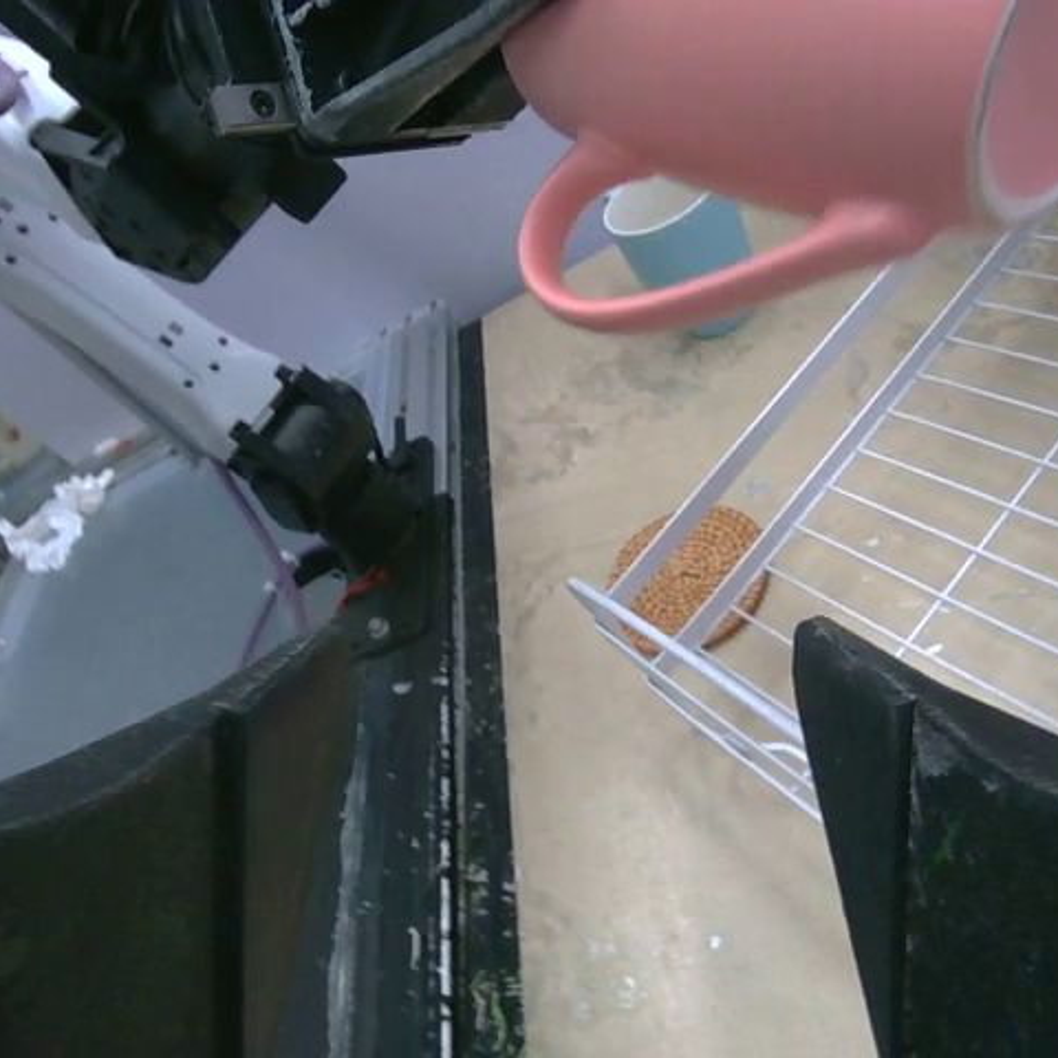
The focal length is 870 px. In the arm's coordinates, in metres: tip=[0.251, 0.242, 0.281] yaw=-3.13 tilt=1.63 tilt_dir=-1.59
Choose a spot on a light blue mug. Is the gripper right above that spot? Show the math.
Light blue mug: at (679, 232)
Spot straight below the gripper: (909, 1008)
Offset right in the image ~ -0.011 m
Offset up in the image ~ 0.416 m
Image right, in the arm's axes = (cos(yaw), sin(yaw)) = (cos(-3.13), sin(-3.13)) = (-1.000, -0.012)
Image up, in the arm's axes = (-sin(yaw), cos(yaw)) = (0.012, -1.000)
Move = offset right * image right + offset up * image up = -0.011 * (-1.000, -0.012) + 0.416 * (0.012, -1.000) = (0.016, -0.416) m
New position = tip + move = (0.251, 0.242) + (0.016, -0.416) = (0.267, -0.174) m
Length of the move = sqrt(0.016**2 + (-0.416)**2) = 0.416 m
Lined up (within 0.02 m)? 0.416 >= 0.02, so no
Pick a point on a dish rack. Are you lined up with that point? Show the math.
Dish rack: at (973, 523)
Spot straight below the gripper: (909, 1008)
Offset right in the image ~ 0.085 m
Offset up in the image ~ 0.208 m
Image right, in the arm's axes = (cos(yaw), sin(yaw)) = (cos(-3.13), sin(-3.13)) = (-1.000, -0.012)
Image up, in the arm's axes = (-sin(yaw), cos(yaw)) = (0.012, -1.000)
Move = offset right * image right + offset up * image up = 0.085 * (-1.000, -0.012) + 0.208 * (0.012, -1.000) = (-0.083, -0.209) m
New position = tip + move = (0.251, 0.242) + (-0.083, -0.209) = (0.168, 0.033) m
Length of the move = sqrt((-0.083)**2 + (-0.209)**2) = 0.225 m
Lined up (within 0.02 m)? 0.225 >= 0.02, so no
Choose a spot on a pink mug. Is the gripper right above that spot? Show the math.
Pink mug: at (900, 122)
Spot straight below the gripper: (909, 1008)
Offset right in the image ~ 0.076 m
Offset up in the image ~ 0.042 m
Image right, in the arm's axes = (cos(yaw), sin(yaw)) = (cos(-3.13), sin(-3.13)) = (-1.000, -0.012)
Image up, in the arm's axes = (-sin(yaw), cos(yaw)) = (0.012, -1.000)
Move = offset right * image right + offset up * image up = 0.076 * (-1.000, -0.012) + 0.042 * (0.012, -1.000) = (-0.075, -0.043) m
New position = tip + move = (0.251, 0.242) + (-0.075, -0.043) = (0.176, 0.199) m
Length of the move = sqrt((-0.075)**2 + (-0.043)**2) = 0.086 m
Lined up (within 0.02 m)? 0.086 >= 0.02, so no
